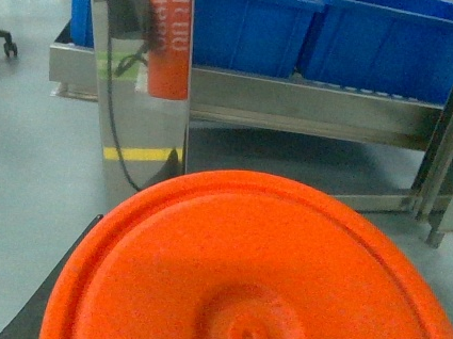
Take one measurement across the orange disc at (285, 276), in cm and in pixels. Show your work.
Physical span ≈ 6.3 cm
Opposite edges: (59, 276), (421, 276)
Span in the image = 421 - 59 = 362 px
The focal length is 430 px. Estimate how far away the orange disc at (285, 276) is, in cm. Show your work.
Distance = focal length · physical span / span in the image = 430 · 6.3 / 362 = 7.5 cm
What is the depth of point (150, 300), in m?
0.075
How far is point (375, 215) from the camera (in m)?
0.976
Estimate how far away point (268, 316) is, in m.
0.075
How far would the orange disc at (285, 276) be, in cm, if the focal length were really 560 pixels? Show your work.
Distance = focal length · physical span / span in the image = 560 · 6.3 / 362 = 9.7 cm
